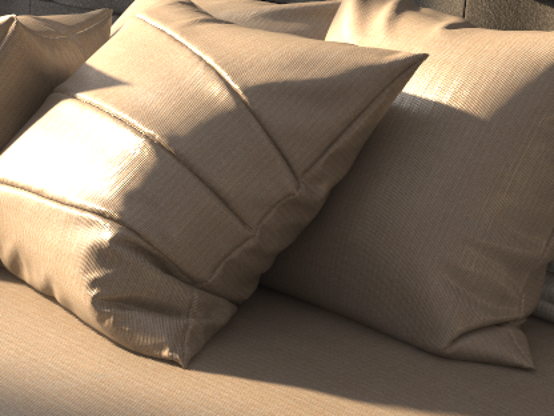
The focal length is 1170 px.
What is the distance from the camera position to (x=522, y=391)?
4.79ft

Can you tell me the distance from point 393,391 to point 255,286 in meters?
0.32

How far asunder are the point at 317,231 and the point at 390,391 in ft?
1.09

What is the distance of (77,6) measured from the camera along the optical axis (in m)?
3.34

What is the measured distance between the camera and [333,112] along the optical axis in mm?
1551

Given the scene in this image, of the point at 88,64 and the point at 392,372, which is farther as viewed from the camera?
the point at 88,64

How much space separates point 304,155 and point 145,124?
0.21 meters

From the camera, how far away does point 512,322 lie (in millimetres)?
1609

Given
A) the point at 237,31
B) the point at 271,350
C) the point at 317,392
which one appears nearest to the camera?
the point at 317,392

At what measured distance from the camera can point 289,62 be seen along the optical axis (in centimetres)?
157

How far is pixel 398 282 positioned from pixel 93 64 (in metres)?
0.55

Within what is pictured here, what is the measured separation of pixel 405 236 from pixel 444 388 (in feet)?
0.74

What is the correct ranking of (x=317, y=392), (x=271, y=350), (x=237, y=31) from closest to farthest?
(x=317, y=392), (x=271, y=350), (x=237, y=31)

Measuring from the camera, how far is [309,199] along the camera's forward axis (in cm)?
158

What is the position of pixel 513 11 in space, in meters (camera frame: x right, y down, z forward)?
(0.47, -0.39, 2.29)

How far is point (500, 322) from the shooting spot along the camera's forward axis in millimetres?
1572

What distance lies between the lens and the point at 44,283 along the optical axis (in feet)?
5.26

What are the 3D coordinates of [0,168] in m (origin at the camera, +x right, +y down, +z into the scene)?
(-0.38, -0.06, 1.70)

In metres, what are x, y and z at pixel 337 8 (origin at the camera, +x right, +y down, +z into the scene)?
(0.10, -0.35, 2.04)

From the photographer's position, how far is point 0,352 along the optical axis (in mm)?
1454

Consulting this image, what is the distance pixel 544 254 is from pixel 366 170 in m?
0.27

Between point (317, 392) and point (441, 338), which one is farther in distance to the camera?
point (441, 338)
